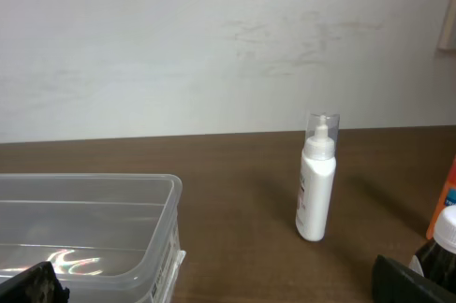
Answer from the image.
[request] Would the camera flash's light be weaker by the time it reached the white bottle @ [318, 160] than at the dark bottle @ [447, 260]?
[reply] Yes
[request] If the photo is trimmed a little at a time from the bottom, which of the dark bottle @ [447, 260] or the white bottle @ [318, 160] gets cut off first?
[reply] The dark bottle
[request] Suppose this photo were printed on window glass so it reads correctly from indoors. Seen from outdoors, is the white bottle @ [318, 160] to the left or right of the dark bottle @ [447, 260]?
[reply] Right
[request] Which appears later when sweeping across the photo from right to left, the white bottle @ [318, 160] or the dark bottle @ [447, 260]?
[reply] The white bottle
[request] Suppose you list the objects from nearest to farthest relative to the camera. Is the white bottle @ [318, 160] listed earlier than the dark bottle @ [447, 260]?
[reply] No
